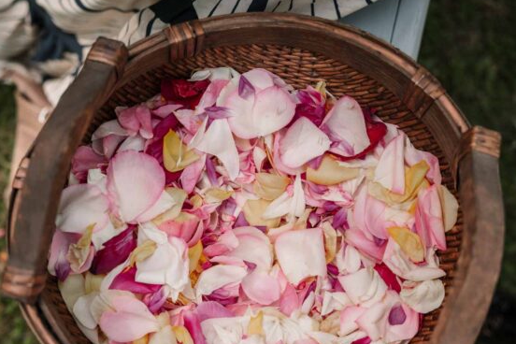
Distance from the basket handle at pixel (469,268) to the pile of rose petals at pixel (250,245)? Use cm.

Straight line: 19.7 cm.

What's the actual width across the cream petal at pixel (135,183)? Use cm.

Best guess: 4.9 cm.

